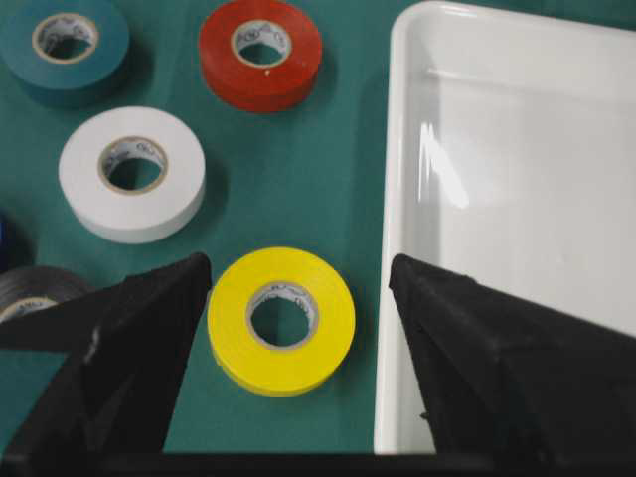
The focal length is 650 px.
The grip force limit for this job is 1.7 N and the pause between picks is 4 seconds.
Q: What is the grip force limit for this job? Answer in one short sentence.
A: The grip force limit is 1.7 N.
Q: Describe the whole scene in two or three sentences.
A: Several rolls of tape in different colours, including red, white and yellow, lie on a dark green surface. A white tray stands on the right side. Two dark gripper fingers reach in from the bottom of the view.
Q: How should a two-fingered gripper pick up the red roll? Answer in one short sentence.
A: Close the fingers gently on opposite sides of its outer edge and lift straight up.
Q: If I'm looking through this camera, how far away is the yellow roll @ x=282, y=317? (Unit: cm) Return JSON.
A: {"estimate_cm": 34.2}
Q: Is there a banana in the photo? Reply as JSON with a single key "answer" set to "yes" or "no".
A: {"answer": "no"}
